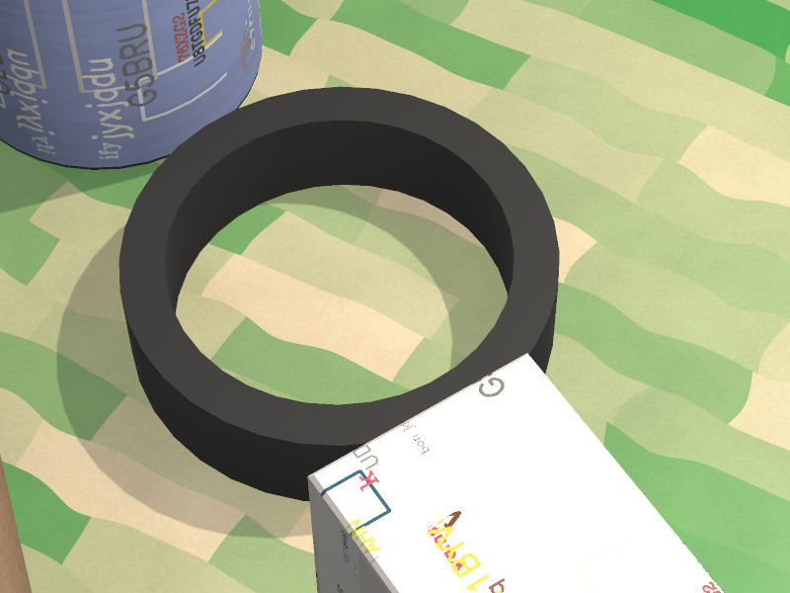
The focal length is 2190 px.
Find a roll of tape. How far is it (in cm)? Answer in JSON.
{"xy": [295, 160], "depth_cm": 50.6}
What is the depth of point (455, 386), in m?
0.46
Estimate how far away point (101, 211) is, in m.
0.51
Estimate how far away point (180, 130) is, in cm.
51.1
